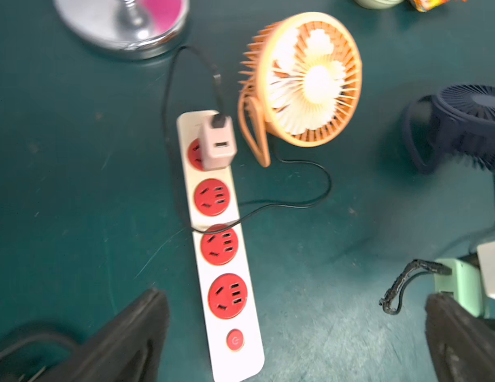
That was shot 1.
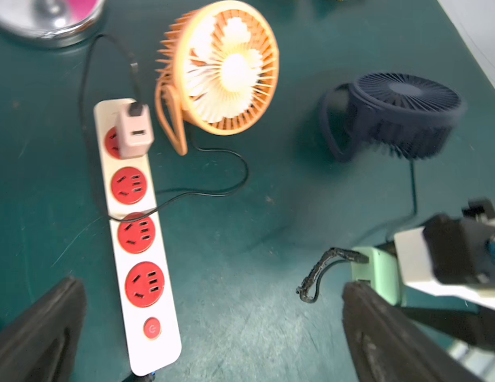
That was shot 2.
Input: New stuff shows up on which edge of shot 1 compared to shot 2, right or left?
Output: Left.
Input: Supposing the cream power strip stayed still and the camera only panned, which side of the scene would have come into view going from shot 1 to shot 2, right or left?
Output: Right.
